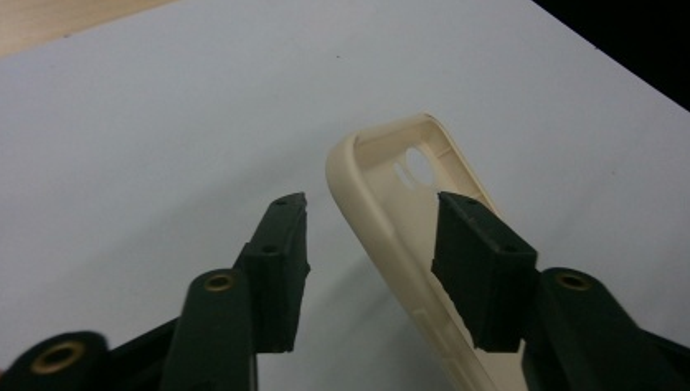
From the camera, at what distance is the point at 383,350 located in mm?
196

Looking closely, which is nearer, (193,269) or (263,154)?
(193,269)

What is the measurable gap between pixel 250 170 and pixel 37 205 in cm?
11.5

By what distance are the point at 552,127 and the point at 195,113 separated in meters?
0.283

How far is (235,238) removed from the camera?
207 millimetres

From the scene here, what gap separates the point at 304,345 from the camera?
0.619 feet

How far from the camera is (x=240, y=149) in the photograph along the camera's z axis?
0.234 m

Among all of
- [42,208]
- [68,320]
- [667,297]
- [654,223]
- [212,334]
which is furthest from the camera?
[654,223]

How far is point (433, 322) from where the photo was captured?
0.300 ft

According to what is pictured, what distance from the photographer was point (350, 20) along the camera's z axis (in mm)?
315

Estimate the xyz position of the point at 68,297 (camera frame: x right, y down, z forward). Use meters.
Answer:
(-0.137, 0.051, 0.175)

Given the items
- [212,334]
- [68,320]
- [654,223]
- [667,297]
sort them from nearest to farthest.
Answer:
[212,334], [68,320], [667,297], [654,223]

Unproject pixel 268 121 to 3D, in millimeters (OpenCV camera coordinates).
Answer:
(-54, -52, 249)

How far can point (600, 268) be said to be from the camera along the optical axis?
0.249 meters

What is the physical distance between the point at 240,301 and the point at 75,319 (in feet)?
0.531

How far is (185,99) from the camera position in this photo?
0.798 feet

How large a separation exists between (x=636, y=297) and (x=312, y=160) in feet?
0.790

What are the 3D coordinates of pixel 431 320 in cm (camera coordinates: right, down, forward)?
(2.2, 3.2, 9.2)

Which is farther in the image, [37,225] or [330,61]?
[330,61]

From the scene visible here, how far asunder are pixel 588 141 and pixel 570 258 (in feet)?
0.383

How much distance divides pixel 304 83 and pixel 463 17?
0.612 feet

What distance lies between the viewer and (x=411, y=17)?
33.2cm

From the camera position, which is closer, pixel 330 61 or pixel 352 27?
pixel 330 61
